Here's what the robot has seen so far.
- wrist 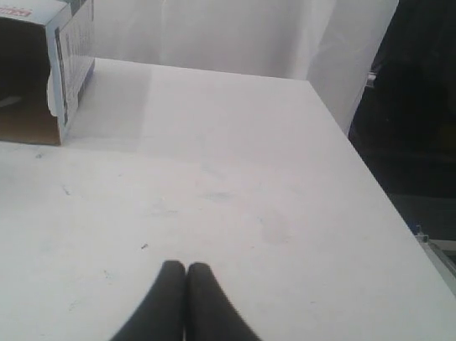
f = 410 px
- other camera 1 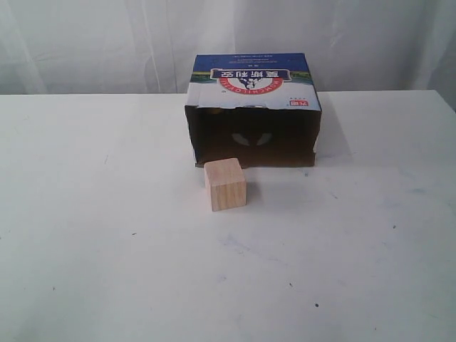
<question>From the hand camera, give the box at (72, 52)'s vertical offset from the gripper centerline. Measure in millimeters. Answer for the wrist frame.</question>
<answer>up by 47 mm</answer>
